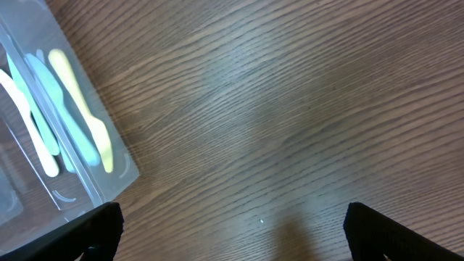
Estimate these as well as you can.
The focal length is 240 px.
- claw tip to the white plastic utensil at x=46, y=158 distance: 366 mm
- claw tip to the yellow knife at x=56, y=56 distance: 331 mm
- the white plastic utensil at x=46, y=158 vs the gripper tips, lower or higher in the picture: higher
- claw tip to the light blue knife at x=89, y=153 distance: 302 mm
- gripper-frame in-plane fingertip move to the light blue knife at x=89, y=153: left 197 mm / down 94 mm
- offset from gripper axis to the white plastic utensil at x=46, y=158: left 271 mm / down 109 mm
